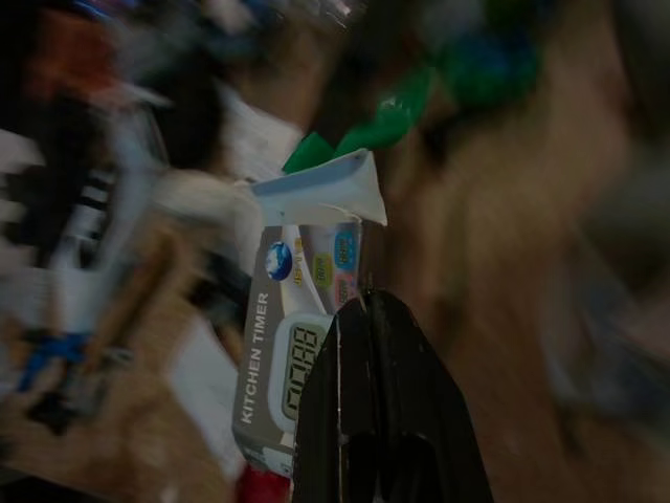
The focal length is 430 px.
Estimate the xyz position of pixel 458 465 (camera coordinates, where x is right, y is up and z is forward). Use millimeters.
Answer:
(18, -33, 62)

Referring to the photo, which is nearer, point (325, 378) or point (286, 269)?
point (325, 378)

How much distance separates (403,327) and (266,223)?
79 millimetres

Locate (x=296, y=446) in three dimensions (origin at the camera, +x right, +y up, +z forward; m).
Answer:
(-0.007, -0.033, 0.068)

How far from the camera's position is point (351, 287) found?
121 millimetres

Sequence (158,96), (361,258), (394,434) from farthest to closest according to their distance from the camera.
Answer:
(158,96) → (361,258) → (394,434)

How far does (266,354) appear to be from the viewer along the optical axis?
132mm

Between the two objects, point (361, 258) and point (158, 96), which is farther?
point (158, 96)

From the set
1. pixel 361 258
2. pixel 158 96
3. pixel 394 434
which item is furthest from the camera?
pixel 158 96

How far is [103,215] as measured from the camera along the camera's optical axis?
14.54 inches

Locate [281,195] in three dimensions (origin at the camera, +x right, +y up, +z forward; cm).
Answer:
(-1.9, 1.7, 14.7)

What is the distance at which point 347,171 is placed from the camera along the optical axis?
132mm

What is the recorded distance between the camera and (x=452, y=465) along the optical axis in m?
0.062

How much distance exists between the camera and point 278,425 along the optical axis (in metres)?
0.123

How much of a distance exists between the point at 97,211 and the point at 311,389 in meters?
0.368

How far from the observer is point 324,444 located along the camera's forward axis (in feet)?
0.215

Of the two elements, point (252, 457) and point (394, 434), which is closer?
point (394, 434)

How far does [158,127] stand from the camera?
13.13 inches

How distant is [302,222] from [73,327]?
1.134 ft

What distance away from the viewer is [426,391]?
0.072 m

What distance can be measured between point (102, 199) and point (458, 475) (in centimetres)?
39.3

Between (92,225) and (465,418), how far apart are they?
391 mm
